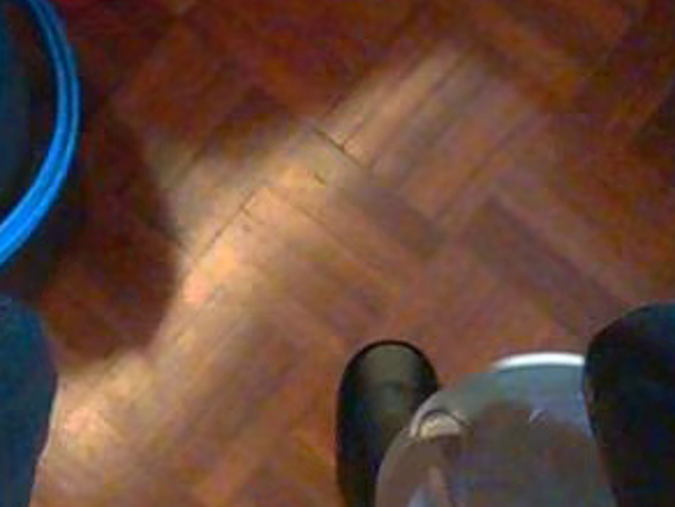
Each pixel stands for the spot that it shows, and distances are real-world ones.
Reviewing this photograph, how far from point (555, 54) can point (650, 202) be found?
12.0 cm

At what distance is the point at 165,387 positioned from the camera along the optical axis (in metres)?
0.613

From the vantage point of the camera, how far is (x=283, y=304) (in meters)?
0.623

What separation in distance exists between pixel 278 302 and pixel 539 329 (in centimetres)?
17.6

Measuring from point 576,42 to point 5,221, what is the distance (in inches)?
16.52

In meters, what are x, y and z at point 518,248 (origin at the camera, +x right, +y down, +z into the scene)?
(0.120, -0.002, 0.635)

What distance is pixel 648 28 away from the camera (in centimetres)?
65.9

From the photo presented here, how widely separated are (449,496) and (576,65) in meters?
0.441

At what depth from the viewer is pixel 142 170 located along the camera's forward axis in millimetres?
630

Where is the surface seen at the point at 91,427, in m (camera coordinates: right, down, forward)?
(-0.168, 0.118, 0.608)

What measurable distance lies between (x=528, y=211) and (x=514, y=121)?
0.206 ft

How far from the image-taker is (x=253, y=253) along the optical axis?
627 millimetres

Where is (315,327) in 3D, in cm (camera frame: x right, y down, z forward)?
(-1.7, 5.1, 62.2)

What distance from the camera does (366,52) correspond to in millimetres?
647

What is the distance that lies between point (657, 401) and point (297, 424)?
21.14 inches

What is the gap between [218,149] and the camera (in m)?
0.634

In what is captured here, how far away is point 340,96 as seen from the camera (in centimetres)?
64.2

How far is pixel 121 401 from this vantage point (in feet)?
2.005
